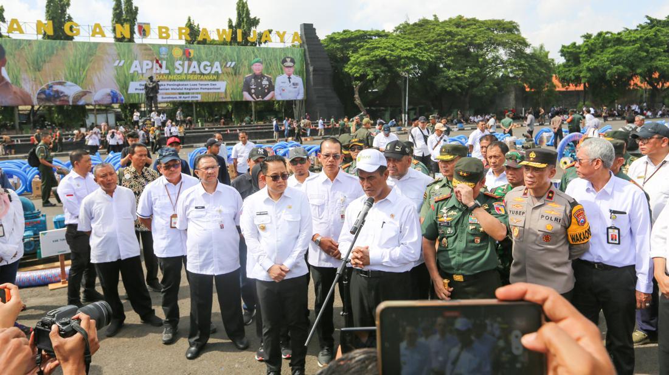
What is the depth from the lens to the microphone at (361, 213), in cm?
331.8
